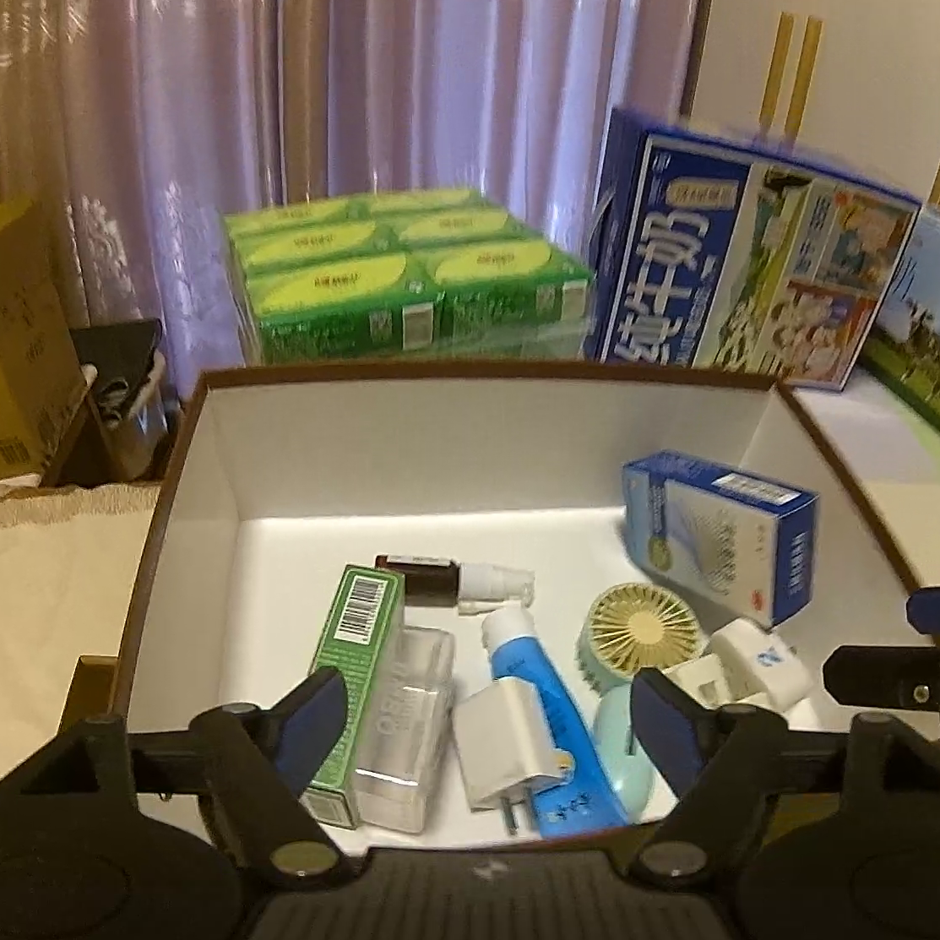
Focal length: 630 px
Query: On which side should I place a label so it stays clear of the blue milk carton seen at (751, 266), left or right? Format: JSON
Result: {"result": "left"}
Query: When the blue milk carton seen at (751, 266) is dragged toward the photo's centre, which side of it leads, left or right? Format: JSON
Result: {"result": "left"}
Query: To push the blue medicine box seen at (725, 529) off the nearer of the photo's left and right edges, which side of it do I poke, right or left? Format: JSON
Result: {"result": "left"}
